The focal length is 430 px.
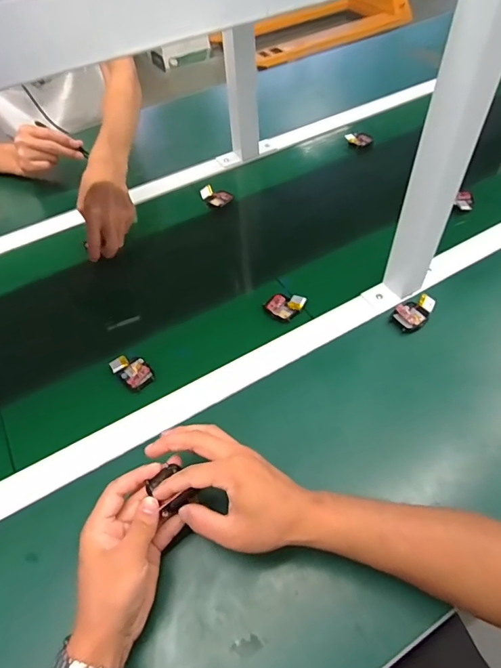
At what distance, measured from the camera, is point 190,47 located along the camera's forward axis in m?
2.37

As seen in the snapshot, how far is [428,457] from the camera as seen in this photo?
18.41 inches

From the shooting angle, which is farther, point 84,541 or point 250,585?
point 250,585

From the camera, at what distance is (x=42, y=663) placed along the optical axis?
1.257 feet

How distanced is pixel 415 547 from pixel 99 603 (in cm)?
25.7

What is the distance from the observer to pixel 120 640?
33.9 centimetres

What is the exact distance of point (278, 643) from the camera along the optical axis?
1.235 ft

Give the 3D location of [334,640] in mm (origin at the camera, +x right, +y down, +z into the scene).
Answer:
(73, 266, 375)

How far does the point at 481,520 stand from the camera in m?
0.37

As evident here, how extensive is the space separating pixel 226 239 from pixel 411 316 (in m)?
0.51

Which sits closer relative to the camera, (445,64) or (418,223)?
(445,64)

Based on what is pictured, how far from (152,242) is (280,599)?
59.0 centimetres

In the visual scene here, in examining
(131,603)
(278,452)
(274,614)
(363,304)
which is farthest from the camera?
(363,304)

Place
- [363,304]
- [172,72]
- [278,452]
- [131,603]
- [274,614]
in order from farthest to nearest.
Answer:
[172,72]
[363,304]
[278,452]
[274,614]
[131,603]

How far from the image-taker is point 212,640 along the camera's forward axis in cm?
37.8

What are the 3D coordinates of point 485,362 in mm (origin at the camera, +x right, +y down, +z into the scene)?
(289, 35, 531)

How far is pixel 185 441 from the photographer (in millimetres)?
396

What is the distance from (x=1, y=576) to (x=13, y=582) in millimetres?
14

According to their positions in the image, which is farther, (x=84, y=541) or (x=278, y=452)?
(x=278, y=452)

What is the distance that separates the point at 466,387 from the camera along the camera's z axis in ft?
1.67

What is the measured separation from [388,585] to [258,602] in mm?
118

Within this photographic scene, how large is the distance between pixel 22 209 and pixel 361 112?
0.71 meters

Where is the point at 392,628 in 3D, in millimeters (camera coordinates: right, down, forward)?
(122, 254, 373)
